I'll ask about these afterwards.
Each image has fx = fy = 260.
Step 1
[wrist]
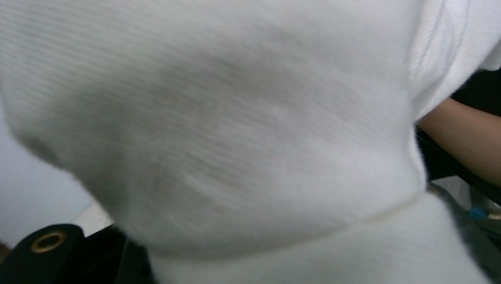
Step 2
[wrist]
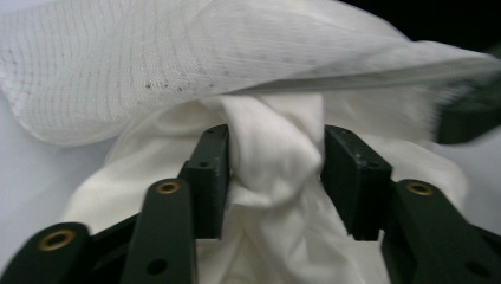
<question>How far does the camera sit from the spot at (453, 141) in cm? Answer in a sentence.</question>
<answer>The scene depth at the spot at (453, 141) is 9.7 cm.</answer>
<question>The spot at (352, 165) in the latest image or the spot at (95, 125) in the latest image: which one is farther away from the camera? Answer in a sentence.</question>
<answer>Looking at the spot at (352, 165) in the latest image and the spot at (95, 125) in the latest image, the one further back is the spot at (95, 125) in the latest image.</answer>
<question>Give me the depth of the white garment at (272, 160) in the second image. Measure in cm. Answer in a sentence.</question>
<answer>From the lens, the white garment at (272, 160) in the second image is about 9.0 cm away.</answer>
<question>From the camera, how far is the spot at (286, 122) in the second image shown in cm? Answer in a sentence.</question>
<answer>The spot at (286, 122) in the second image shown sits 9.3 cm from the camera.</answer>
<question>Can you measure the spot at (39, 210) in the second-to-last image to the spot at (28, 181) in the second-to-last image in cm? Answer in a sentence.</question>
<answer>distance from the spot at (39, 210) in the second-to-last image to the spot at (28, 181) in the second-to-last image is roughly 3.8 cm</answer>
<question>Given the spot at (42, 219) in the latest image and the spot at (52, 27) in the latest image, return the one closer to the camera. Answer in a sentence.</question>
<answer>The spot at (42, 219) in the latest image and the spot at (52, 27) in the latest image differ in depth, and the closer of them is the spot at (42, 219) in the latest image.</answer>
